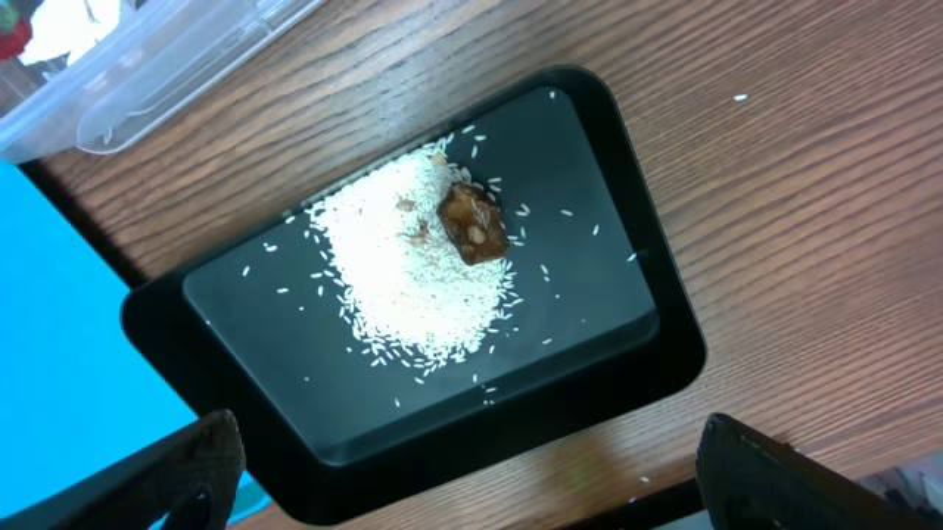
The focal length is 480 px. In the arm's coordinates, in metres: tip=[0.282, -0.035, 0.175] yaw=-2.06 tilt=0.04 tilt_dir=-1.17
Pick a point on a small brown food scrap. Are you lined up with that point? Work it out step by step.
Small brown food scrap: pixel (469, 214)
Where the gripper would land: (460, 210)
Gap right in the image ≈ 0.004 m
Gap up in the image ≈ -0.001 m
Image right, in the arm's axes = (cos(yaw), sin(yaw)) = (cos(-2.06), sin(-2.06)) = (-0.470, -0.883)
Image up, in the arm's axes = (-sin(yaw), cos(yaw)) = (0.883, -0.470)
Move = gap right × image right + gap up × image up = 0.004 × (-0.470, -0.883) + (-0.001) × (0.883, -0.470) = (-0.003, -0.003) m
Goal = tip + move = (0.282, -0.035) + (-0.003, -0.003) = (0.279, -0.038) m
Length of the move = √((-0.003)² + (-0.003)²) = 0.004 m
Lined up (within 0.02 m)? 0.004 < 0.02, so yes
